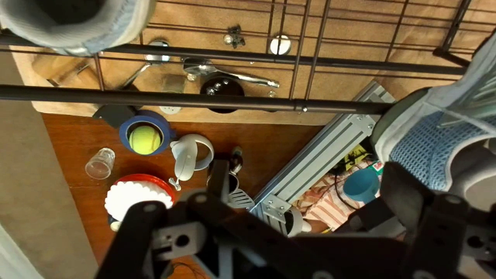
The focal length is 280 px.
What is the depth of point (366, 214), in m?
0.460
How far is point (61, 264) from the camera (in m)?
2.028
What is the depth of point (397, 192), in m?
0.141
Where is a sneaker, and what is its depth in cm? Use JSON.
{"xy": [80, 27], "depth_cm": 15.7}
